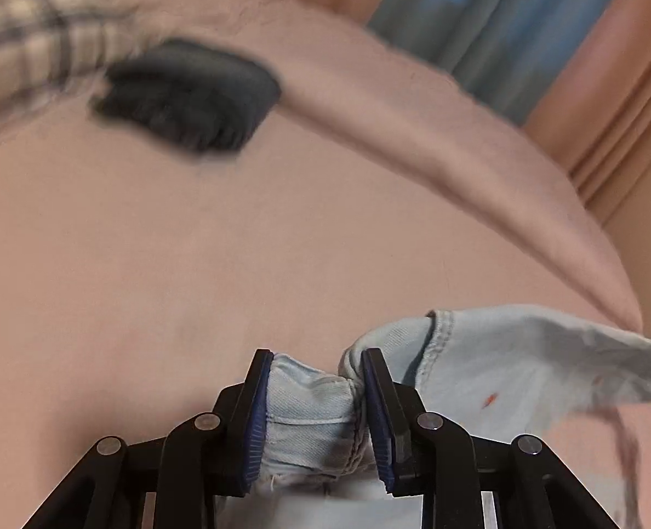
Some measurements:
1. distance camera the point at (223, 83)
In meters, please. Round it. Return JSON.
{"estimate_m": 0.33}
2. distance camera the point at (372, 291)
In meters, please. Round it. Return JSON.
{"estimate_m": 0.32}
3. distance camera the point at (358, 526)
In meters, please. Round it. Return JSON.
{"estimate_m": 0.16}
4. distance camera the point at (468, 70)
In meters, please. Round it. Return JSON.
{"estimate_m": 1.04}
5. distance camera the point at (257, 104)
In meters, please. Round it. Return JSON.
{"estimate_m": 0.38}
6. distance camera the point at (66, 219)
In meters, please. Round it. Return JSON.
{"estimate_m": 0.22}
